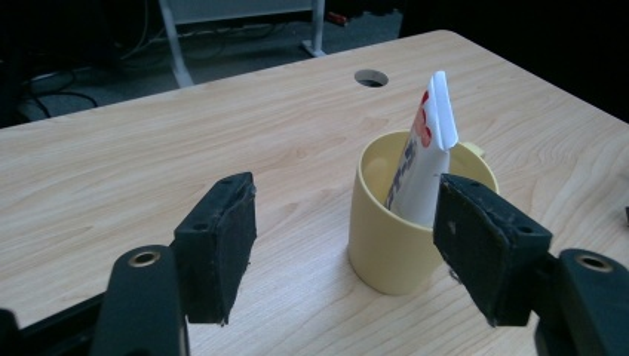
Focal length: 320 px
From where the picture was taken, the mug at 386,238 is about 19.1 cm away.
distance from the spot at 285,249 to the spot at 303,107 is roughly 20.2 cm
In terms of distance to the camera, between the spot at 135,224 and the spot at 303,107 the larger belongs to the spot at 303,107.
